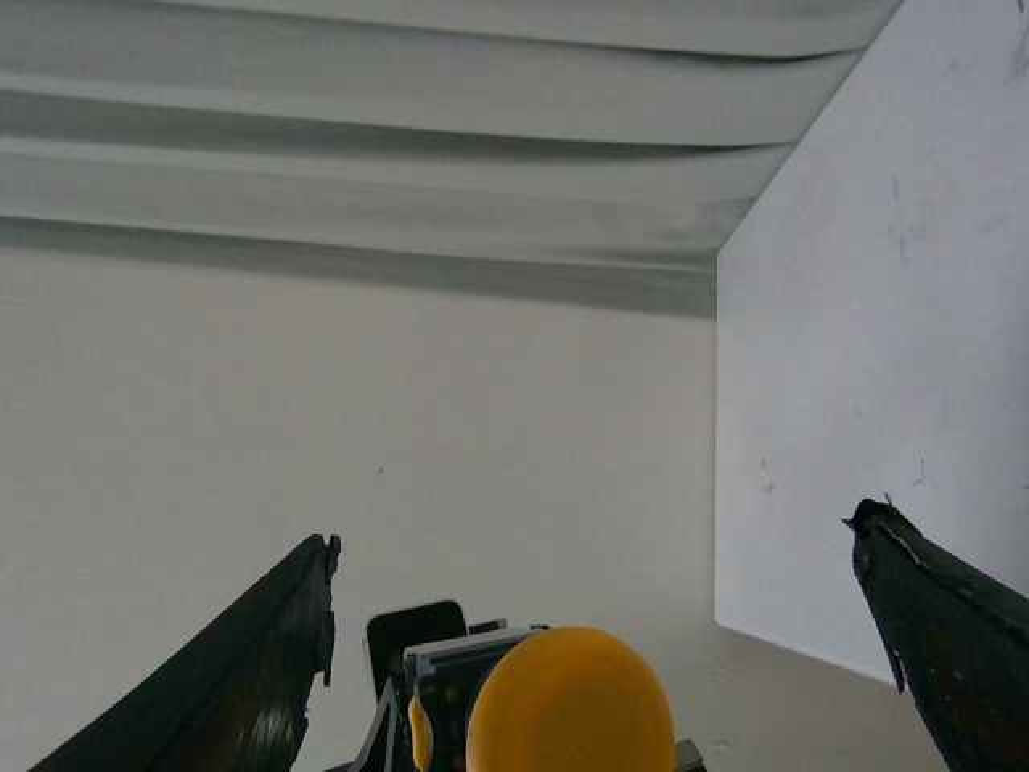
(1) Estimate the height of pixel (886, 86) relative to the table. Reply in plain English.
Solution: Relative to the table, the height of pixel (886, 86) is 0.0 cm.
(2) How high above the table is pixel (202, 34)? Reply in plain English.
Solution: Measured up from the table, pixel (202, 34) is at 50.9 cm.
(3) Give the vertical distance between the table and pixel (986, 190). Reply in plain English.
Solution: Measured up from the table, pixel (986, 190) is at 0.0 cm.
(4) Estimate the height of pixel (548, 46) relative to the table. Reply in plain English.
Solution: Measured up from the table, pixel (548, 46) is at 25.8 cm.
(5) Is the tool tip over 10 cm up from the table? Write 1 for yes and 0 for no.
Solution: 1
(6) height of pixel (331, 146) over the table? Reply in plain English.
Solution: Relative to the table, the height of pixel (331, 146) is 44.8 cm.
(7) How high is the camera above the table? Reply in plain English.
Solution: The camera is 27.6 cm above the table.
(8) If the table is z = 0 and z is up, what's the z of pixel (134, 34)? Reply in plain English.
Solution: Measured up from the table, pixel (134, 34) is at 56.0 cm.
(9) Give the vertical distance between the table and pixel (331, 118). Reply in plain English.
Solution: Relative to the table, the height of pixel (331, 118) is 43.6 cm.
